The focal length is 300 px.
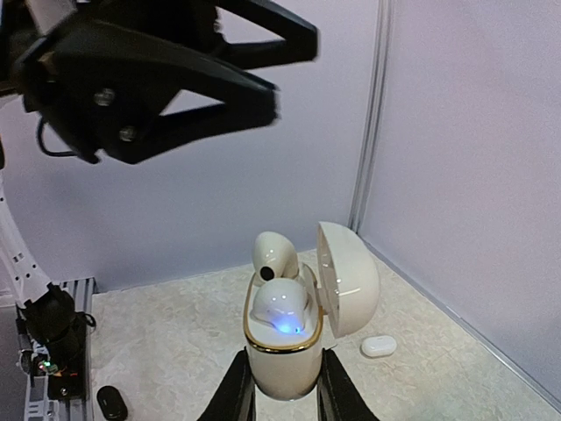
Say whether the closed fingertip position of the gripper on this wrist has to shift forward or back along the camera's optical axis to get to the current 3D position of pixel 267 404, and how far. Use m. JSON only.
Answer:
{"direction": "forward", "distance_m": 0.293}

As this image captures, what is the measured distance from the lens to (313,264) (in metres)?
0.727

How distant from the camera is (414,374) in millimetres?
437

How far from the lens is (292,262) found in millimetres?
99

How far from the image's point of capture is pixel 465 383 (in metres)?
0.403

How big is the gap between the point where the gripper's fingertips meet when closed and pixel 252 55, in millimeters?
125

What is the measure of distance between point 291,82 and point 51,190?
1.826 feet

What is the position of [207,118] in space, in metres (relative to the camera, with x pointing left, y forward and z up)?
(0.026, 0.100, 0.032)

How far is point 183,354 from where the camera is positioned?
17.88 inches

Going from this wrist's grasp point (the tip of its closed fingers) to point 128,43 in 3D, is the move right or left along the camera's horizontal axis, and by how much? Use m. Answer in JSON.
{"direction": "left", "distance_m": 0.050}

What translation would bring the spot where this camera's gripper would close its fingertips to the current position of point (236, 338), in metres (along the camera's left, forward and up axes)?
(0.084, 0.410, -0.180)

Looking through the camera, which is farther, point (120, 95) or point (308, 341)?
point (120, 95)

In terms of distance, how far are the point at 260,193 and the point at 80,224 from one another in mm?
419

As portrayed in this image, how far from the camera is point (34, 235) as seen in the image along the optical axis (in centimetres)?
48.8

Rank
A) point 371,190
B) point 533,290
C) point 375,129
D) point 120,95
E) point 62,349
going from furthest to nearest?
point 371,190 → point 375,129 → point 533,290 → point 62,349 → point 120,95

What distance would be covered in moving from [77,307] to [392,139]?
0.835 meters

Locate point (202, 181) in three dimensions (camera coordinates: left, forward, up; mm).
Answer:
(170, 623, 58)

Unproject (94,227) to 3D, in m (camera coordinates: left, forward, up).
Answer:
(0.399, 0.551, -0.039)

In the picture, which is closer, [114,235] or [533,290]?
[533,290]

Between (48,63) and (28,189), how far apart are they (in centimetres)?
56.4

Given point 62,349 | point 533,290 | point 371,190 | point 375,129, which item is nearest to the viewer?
point 62,349

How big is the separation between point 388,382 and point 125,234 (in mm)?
595

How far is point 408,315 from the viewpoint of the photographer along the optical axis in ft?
1.880

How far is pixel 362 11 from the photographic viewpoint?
23.74 inches

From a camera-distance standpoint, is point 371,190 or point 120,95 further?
point 371,190

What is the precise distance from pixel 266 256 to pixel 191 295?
556 millimetres

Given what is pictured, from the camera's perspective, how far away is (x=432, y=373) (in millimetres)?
435
